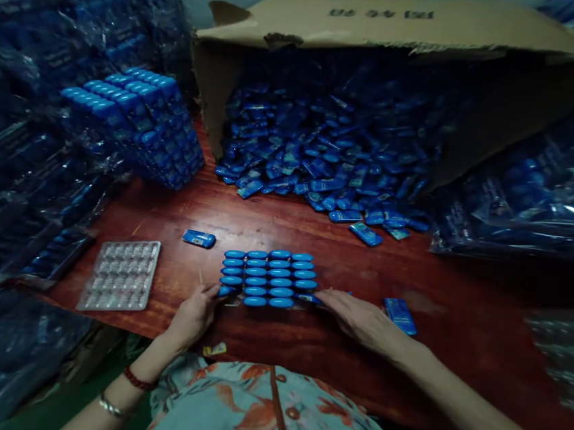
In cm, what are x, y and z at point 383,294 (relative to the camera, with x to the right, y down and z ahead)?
(16.9, 19.6, 45.0)

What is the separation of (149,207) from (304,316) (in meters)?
0.460

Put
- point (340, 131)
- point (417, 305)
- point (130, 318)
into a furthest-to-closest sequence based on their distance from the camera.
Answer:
1. point (340, 131)
2. point (417, 305)
3. point (130, 318)

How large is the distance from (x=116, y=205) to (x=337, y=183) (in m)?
0.544

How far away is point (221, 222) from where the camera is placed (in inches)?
18.94

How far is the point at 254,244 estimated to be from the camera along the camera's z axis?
1.518 ft

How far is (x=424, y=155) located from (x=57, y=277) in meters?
0.816

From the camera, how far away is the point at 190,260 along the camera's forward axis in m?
0.418

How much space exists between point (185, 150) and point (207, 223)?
9.16 inches

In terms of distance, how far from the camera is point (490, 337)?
1.453 ft

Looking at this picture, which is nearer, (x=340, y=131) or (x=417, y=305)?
(x=417, y=305)

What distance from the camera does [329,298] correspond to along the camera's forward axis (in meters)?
0.333

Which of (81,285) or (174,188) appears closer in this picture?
(81,285)

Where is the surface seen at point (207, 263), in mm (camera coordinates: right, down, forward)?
(-165, 134, 420)

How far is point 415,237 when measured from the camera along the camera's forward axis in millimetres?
548

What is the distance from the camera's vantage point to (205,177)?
1.841ft

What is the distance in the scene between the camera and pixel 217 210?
498mm

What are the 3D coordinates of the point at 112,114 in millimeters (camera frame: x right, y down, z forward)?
(-257, -200, 266)

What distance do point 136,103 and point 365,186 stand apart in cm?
49.2

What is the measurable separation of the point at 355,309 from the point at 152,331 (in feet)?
1.108

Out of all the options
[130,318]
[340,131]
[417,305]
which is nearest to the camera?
[130,318]

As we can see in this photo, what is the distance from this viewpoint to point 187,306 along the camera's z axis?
0.305 metres

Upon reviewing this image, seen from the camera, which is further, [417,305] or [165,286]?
[417,305]
